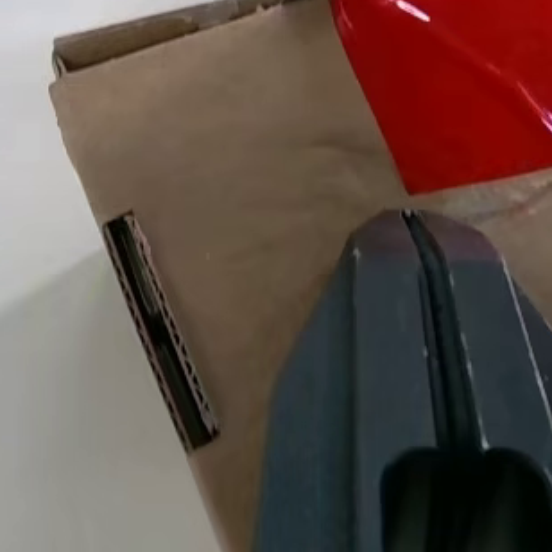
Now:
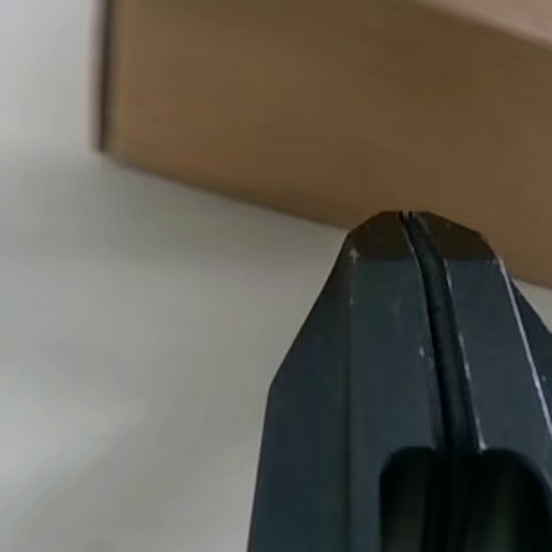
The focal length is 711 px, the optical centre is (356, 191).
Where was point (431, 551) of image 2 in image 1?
on the gripper
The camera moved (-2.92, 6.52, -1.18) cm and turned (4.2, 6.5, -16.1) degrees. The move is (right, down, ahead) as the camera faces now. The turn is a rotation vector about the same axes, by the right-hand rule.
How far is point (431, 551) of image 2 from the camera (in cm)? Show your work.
Match in image 1: it moves with the camera, so can't triangulate
Depth by eye ≈ 6.2 cm
